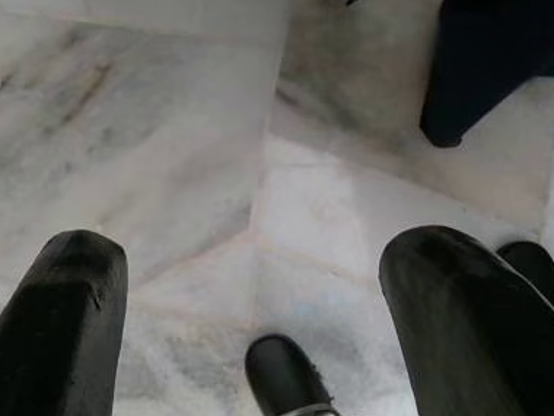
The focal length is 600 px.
Q: Find the distance between point x=5, y=124 and the camera.
Options: 66.0 centimeters | 34.7 centimeters | 238.8 centimeters | 125.6 centimeters
A: 66.0 centimeters
Q: between point x=31, y=311 and point x=343, y=129 which is further from camera
Options: point x=343, y=129 | point x=31, y=311
A: point x=343, y=129
Q: How far off is point x=318, y=308 from whoever took this picture?
Options: 43.0 centimeters | 28.6 centimeters | 64.4 centimeters
A: 64.4 centimeters
Q: what is distance of point x=121, y=51 to the camera
Options: 67.2 centimeters | 35.1 centimeters
A: 67.2 centimeters
Q: For this image, determine the depth of point x=534, y=224.
Options: 17.6 centimeters | 34.2 centimeters | 9.1 centimeters | 66.4 centimeters
A: 66.4 centimeters
Q: If I'm looking through this camera, how far away is point x=305, y=394?
Options: 58.9 centimeters | 120.4 centimeters | 14.1 centimeters | 28.8 centimeters
A: 58.9 centimeters
Q: I'm wondering how far point x=121, y=51 is from point x=534, y=224.
Options: 49.1 centimeters | 82.6 centimeters
A: 49.1 centimeters
